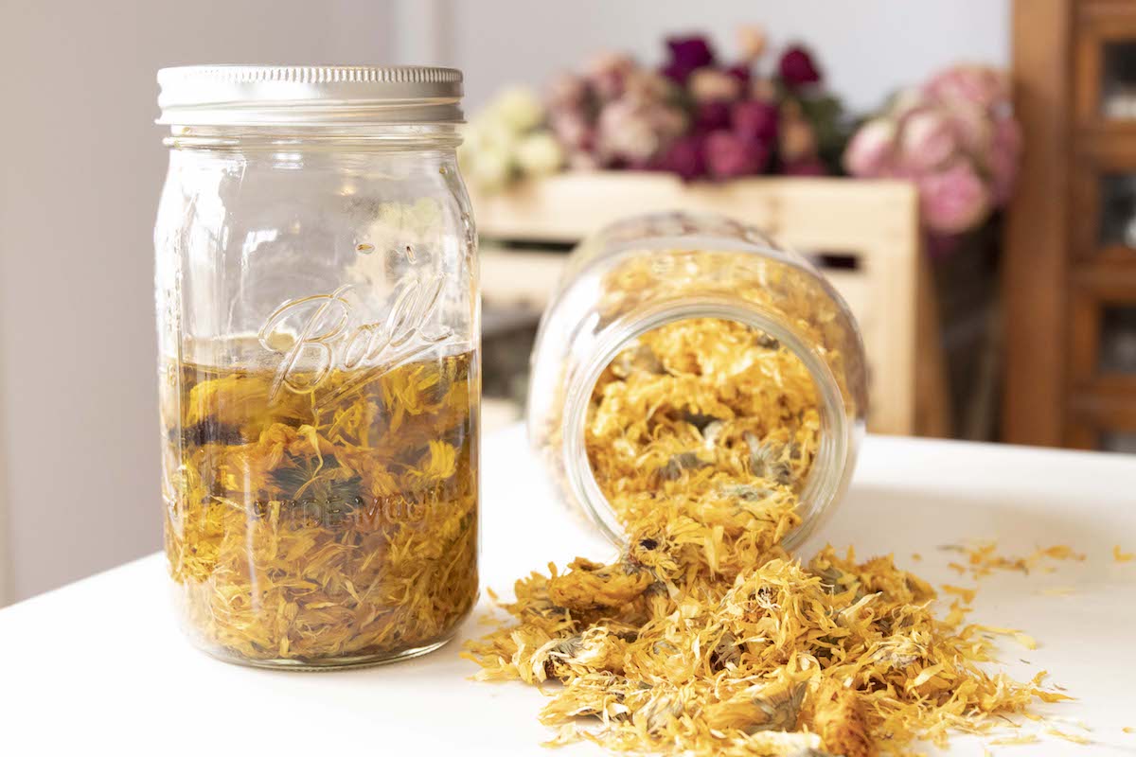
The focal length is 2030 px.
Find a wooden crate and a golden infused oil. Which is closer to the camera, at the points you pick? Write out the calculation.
Wooden crate: pixel (790, 223), depth ≈ 133.5 cm
Golden infused oil: pixel (322, 508), depth ≈ 58.1 cm
Comparison: 58.1 < 133.5
Closer: golden infused oil
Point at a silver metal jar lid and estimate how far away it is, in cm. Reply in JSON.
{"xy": [308, 96], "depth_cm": 56.9}
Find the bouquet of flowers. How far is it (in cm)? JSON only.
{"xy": [668, 115], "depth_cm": 140.0}
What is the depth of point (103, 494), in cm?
132.5
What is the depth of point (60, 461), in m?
1.275
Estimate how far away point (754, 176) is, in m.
1.372
